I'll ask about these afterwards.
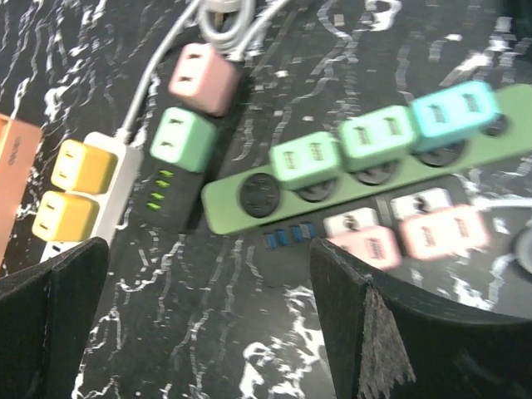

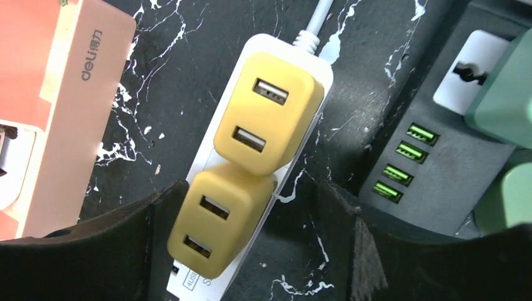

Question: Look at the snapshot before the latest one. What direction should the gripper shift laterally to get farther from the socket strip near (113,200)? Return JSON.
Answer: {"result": "right"}

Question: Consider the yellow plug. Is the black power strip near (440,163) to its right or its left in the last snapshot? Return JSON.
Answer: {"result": "right"}

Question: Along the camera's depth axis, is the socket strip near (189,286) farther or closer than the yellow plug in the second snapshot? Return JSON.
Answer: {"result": "farther"}

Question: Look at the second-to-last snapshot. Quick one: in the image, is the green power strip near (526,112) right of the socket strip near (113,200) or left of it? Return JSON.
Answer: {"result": "right"}

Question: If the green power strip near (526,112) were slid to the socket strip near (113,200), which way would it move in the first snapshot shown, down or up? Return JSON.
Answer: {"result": "down"}

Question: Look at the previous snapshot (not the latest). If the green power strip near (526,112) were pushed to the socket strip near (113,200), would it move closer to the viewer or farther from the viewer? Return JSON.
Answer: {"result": "farther"}

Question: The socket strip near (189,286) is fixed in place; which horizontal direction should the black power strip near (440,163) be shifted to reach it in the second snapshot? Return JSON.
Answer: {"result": "left"}

